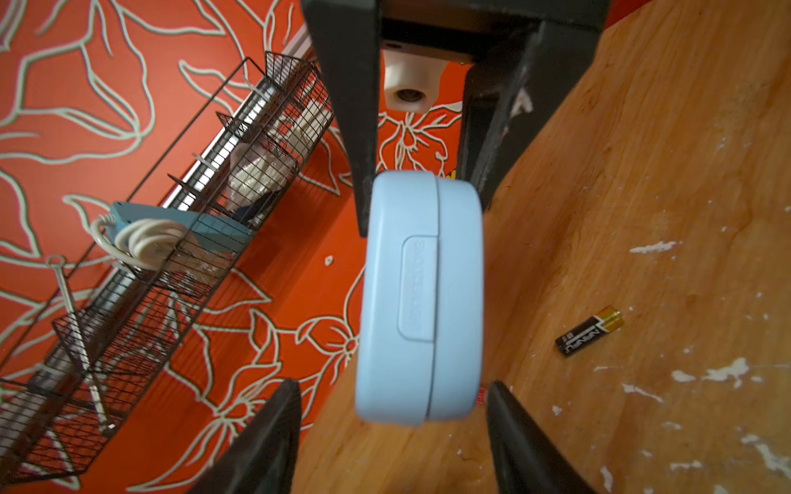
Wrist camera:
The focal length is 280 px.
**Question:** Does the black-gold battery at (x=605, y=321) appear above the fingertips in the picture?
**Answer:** Yes

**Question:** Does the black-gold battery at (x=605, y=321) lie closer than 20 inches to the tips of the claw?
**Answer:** Yes

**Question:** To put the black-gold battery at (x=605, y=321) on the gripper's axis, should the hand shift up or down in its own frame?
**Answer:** Down

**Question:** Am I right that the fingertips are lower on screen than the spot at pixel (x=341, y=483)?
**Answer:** No

